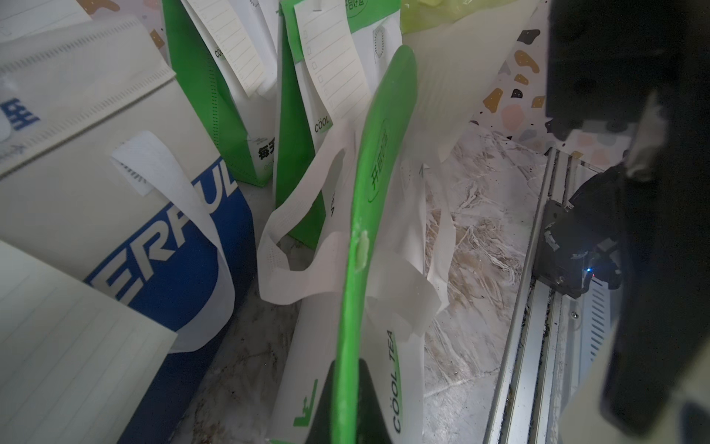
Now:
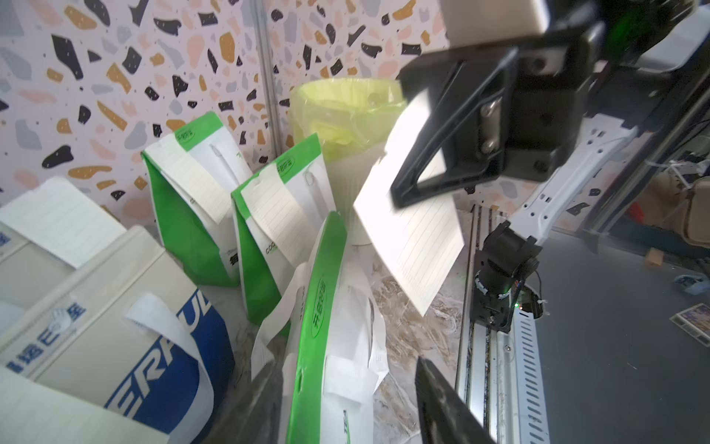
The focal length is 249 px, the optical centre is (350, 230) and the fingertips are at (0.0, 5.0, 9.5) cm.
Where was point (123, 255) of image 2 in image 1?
[104, 52]
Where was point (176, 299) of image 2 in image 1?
[191, 159]
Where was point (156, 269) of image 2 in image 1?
[162, 101]
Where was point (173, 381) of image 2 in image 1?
[185, 268]
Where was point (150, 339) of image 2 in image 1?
[154, 204]
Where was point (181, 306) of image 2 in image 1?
[197, 173]
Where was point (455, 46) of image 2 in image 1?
out of view
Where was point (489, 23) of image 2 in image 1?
out of view
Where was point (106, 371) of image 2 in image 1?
[89, 233]
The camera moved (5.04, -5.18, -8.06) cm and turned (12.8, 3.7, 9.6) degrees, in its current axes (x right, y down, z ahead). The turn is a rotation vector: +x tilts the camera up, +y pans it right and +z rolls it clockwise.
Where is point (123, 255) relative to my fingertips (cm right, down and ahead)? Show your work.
In image 1: (104, 52)
Lens distortion: small, but non-square pixels can throw off triangulation
Depth by eye: about 21.0 cm
Right of the camera: about -19.2 cm
Down from the camera: about 1.9 cm
From the fingertips = (right, down, depth) - fingertips = (-19.2, 1.9, 21.0) - (0.0, 5.0, 9.5) = (-19.2, -3.1, 11.5) cm
Between the fingers? no
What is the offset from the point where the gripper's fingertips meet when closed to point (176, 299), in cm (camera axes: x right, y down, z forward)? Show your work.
In image 1: (191, 159)
Lens distortion: small, but non-square pixels can throw off triangulation
Depth by eye: about 25.1 cm
Right of the camera: about -17.6 cm
Down from the camera: about 6.4 cm
From the fingertips = (right, down, depth) - fingertips = (-17.6, 6.4, 25.1) - (0.0, 5.0, 9.5) = (-17.6, 1.4, 15.6) cm
Between the fingers? no
